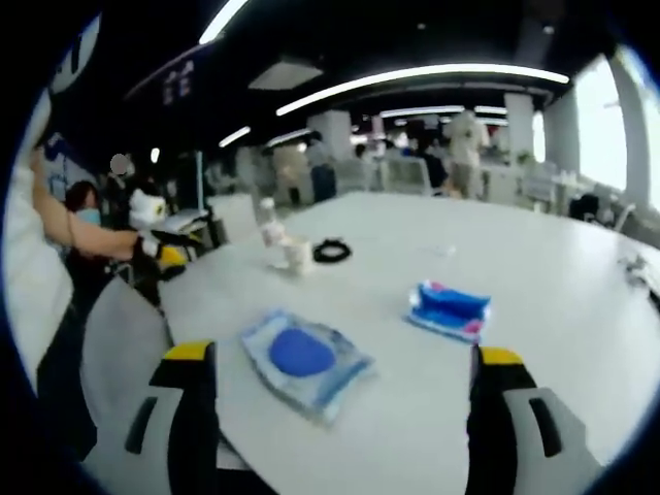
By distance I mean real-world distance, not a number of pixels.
straight-line distance the spot at (x=441, y=192) to the spot at (x=364, y=69) ... 2.9 m
range to the packet seen at (x=449, y=308) ... 0.3 m
the bottle seen at (x=270, y=223) or the spot at (x=435, y=121) farther away ... the spot at (x=435, y=121)
the bottle seen at (x=270, y=223) ↔ the black coil seen at (x=332, y=250) distance ... 0.2 m
the spot at (x=426, y=191) → the pouch seen at (x=301, y=357) length ... 2.1 m
range delta the spot at (x=487, y=108) minus the pouch seen at (x=301, y=357) ... 3.3 m
